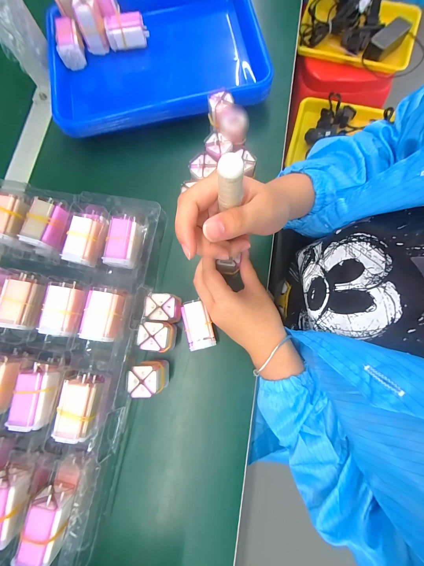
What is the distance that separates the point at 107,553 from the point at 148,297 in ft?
1.021

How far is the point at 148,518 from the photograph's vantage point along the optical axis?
0.291 m

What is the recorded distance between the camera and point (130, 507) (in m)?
0.296

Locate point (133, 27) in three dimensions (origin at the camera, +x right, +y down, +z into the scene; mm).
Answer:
(-122, -399, 372)

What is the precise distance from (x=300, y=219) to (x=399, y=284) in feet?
0.408

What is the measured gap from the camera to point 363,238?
194mm

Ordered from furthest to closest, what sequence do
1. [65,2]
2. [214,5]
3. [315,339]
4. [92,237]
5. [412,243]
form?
[214,5], [65,2], [92,237], [315,339], [412,243]

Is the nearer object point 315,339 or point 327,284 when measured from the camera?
point 315,339

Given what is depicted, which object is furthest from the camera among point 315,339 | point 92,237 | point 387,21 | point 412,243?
point 387,21

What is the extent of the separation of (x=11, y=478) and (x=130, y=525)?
0.493ft

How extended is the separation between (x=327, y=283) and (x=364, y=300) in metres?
0.044

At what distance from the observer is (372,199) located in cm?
18.6

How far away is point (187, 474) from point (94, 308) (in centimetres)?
23.3

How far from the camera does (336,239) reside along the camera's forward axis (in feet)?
0.735

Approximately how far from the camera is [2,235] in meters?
0.294

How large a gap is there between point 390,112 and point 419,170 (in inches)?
25.93

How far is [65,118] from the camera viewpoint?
34.8cm

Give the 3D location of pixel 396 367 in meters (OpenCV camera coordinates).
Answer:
(0.109, 0.050, 0.141)

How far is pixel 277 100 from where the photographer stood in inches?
15.99

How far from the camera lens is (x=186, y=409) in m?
0.306

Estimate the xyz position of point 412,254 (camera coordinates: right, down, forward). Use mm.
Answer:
(131, -19, 157)

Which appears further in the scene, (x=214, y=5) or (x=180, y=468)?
(x=214, y=5)

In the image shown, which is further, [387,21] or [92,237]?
[387,21]
